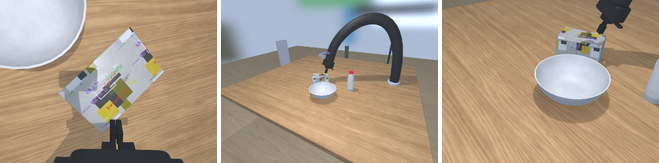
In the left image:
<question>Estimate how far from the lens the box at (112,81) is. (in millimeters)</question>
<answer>147</answer>
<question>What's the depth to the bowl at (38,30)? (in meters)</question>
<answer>0.19</answer>
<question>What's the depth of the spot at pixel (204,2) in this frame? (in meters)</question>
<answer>0.25</answer>
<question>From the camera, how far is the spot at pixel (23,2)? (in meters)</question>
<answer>0.18</answer>
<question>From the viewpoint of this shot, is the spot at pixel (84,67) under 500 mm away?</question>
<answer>yes</answer>
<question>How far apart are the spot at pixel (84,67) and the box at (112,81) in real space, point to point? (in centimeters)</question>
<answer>9</answer>
